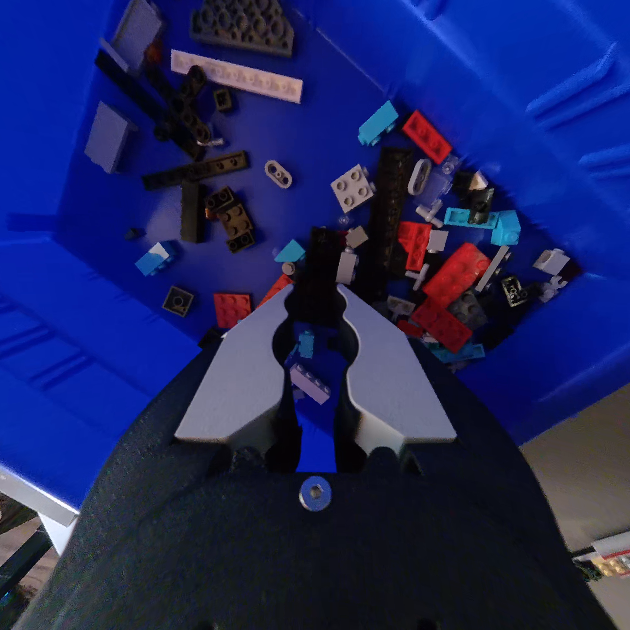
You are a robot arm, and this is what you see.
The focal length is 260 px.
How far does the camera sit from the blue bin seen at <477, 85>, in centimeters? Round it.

Roughly 8 centimeters.

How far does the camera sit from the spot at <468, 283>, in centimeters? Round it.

Roughly 14 centimeters.

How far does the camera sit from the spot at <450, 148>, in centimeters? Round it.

Roughly 12 centimeters.

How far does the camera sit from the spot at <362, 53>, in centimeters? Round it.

Roughly 11 centimeters.

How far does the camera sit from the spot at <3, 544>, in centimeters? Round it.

Roughly 217 centimeters.

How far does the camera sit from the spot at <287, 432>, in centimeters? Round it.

Roughly 18 centimeters.

